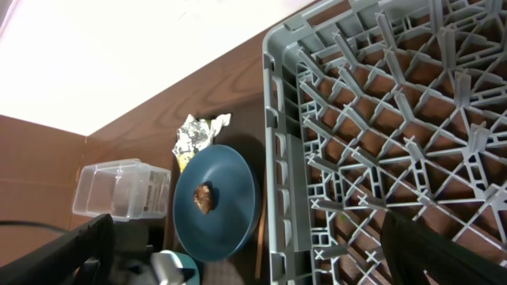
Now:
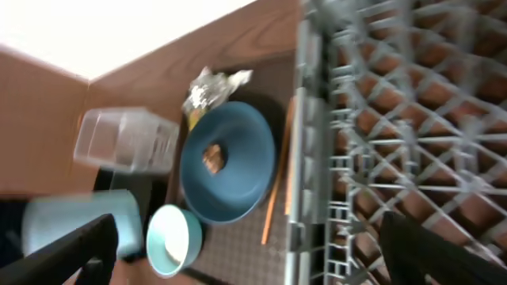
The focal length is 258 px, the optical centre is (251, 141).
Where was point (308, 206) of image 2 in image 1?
[289, 235]
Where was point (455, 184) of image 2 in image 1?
[417, 198]
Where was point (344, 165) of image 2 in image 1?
[321, 192]
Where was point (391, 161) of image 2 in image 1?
[359, 184]
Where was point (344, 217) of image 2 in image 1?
[327, 241]
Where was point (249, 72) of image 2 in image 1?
[229, 116]
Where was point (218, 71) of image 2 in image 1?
[200, 118]
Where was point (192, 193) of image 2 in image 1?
[185, 235]
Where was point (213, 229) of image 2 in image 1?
[209, 270]
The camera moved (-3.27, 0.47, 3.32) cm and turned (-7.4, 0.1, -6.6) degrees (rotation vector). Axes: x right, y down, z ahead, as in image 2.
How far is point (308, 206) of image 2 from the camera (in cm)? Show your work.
In image 1: (289, 235)
Lens distortion: small
With the camera's turn undone = (289, 235) rotated by (7.4, -0.1, 6.6) degrees = (278, 202)
Shift in x = 278 - 308 = -30 px
Pixels from centre = 278 - 251 = 27 px
Depth = (focal length * move right - pixels from centre * move ahead) / shift = (258 * (-3.27) - 27 * 3.32) / (-30) = (-843.66 - 89.64) / (-30) = -933.3 / (-30) = 31.1 cm
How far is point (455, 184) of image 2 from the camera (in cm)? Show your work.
In image 1: (417, 198)
Lens distortion: small
With the camera's turn undone = (417, 198) rotated by (7.4, -0.1, 6.6) degrees = (407, 182)
Shift in x = 407 - 455 = -48 px
Pixels from centre = 407 - 251 = 156 px
Depth = (focal length * move right - pixels from centre * move ahead) / shift = (258 * (-3.27) - 156 * 3.32) / (-48) = (-843.66 - 517.92) / (-48) = -1361.58 / (-48) = 28.4 cm
